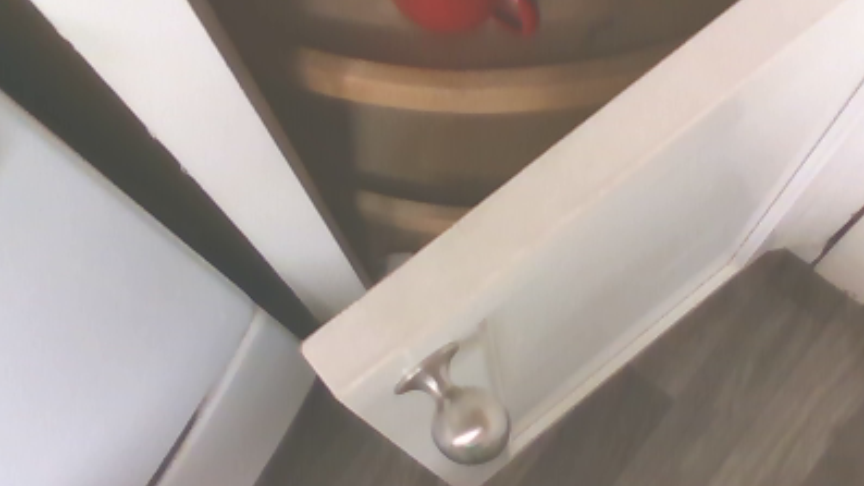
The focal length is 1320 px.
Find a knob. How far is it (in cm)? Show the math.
Pixel: (473, 419)
Edges: (432, 429), (484, 390)
Span in the image = √((484 − 432)² + (429 − 390)²) = 65 px
True span ≈ 2.1 cm
Depth = focal length × true span / span in the image = 1320 × 2.1 / 65 = 42.6 cm
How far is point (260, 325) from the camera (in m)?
0.885
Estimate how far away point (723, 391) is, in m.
1.157
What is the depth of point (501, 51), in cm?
76.2
